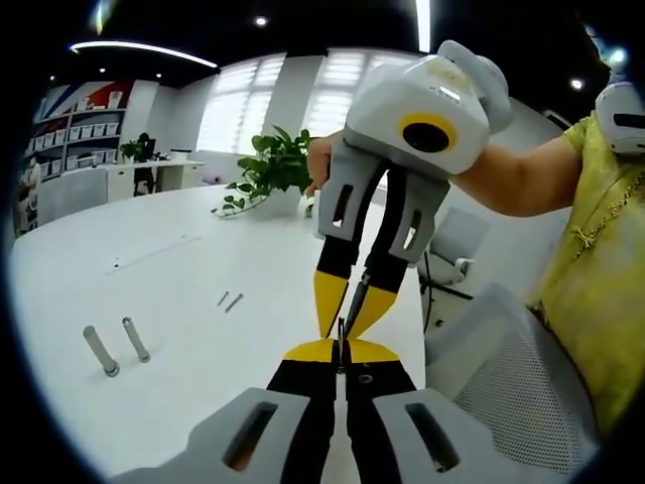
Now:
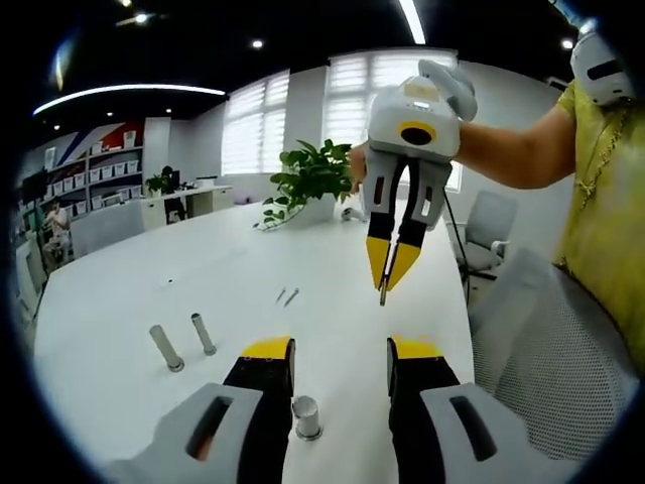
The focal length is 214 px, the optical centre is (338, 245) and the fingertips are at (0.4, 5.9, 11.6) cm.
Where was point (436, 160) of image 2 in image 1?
[433, 176]
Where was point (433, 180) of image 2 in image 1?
[424, 203]
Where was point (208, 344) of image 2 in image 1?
[141, 350]
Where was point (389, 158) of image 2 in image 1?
[367, 161]
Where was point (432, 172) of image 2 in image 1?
[424, 192]
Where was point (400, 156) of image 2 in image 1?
[383, 161]
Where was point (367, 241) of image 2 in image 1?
[315, 276]
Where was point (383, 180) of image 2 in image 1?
[351, 191]
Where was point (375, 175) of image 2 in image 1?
[341, 182]
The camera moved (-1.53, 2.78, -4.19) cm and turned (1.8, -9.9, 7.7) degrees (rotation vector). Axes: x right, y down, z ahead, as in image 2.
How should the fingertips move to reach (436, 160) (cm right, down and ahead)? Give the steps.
Match in image 1: (433, 176)
Lens distortion: too large to triangulate
Estimated depth: about 16.2 cm
Right of the camera: about 8.6 cm
Down from the camera: about -7.4 cm
From the fingertips = (right, down, depth) - fingertips = (8.6, -7.4, 16.2) - (0.4, 5.9, 11.6) = (8.2, -13.3, 4.6) cm
Between the fingers? no
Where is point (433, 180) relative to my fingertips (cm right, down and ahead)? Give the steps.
Match in image 1: (424, 203)
Lens distortion: too large to triangulate
Estimated depth: about 16.9 cm
Right of the camera: about 8.5 cm
Down from the camera: about -5.7 cm
From the fingertips = (right, down, depth) - fingertips = (8.5, -5.7, 16.9) - (0.4, 5.9, 11.6) = (8.1, -11.6, 5.3) cm
Between the fingers? no
